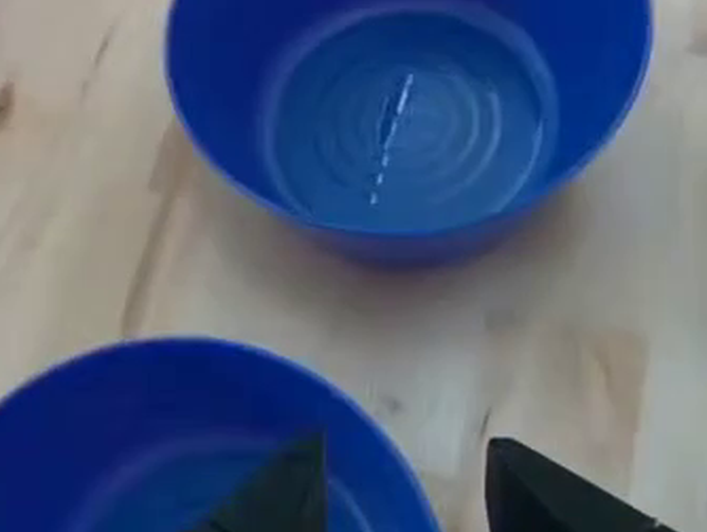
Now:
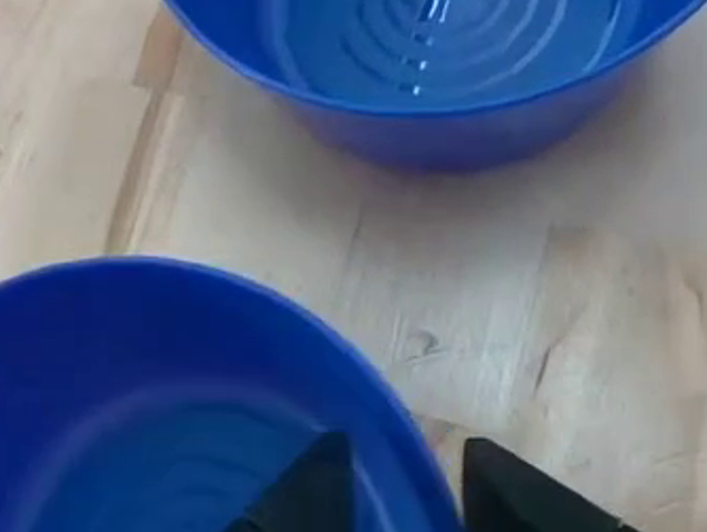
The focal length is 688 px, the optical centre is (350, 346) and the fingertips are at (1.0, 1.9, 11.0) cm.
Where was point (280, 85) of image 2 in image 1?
[279, 208]
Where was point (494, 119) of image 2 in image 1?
[441, 237]
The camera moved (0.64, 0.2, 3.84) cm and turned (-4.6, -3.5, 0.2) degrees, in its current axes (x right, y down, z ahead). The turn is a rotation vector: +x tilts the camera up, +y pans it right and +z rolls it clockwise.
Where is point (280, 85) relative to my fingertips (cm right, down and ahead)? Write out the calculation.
In image 1: (279, 208)
Lens distortion: small
Without the rotation = (279, 208) rotated by (4.6, 3.5, -0.2) degrees = (320, 150)
Disparity in y = 150 - 85 = 65 px
Pixels from centre = 150 - 346 = -196 px
Depth = (focal length × move down - pixels from centre × move ahead) / disparity = (688 × 0.2 - (-196) × 3.84) / 65 = (137.6 - (-752.64)) / 65 = 890.24 / 65 = 13.7 cm
Right of the camera = (x - centre x) × depth / focal length = (280 - 350) × 13.7 / 688 = -1.4 cm
Down from the camera = (y - centre y) × depth / focal length = (85 - 346) × 13.7 / 688 = -5.2 cm
From the fingertips = (right, down, depth) - fingertips = (-1.4, -5.2, 13.7) - (1.0, 1.9, 11.0) = (-2.4, -7.1, 2.7) cm
Would the fingertips close on that exact spot? no
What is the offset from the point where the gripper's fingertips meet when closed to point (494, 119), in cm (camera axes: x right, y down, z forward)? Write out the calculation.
In image 1: (441, 237)
Lens distortion: small
Without the rotation = (441, 237) rotated by (4.6, 3.5, -0.2) degrees = (486, 178)
Disparity in y = 178 - 119 = 59 px
Pixels from centre = 178 - 346 = -168 px
Depth = (focal length × move down - pixels from centre × move ahead) / disparity = (688 × 0.2 - (-168) × 3.84) / 59 = (137.6 - (-645.12)) / 59 = 782.72 / 59 = 13.3 cm
Right of the camera = (x - centre x) × depth / focal length = (494 - 350) × 13.3 / 688 = 2.8 cm
Down from the camera = (y - centre y) × depth / focal length = (119 - 346) × 13.3 / 688 = -4.4 cm
From the fingertips = (right, down, depth) - fingertips = (2.8, -4.4, 13.3) - (1.0, 1.9, 11.0) = (1.8, -6.3, 2.3) cm
Would the fingertips close on that exact spot? no
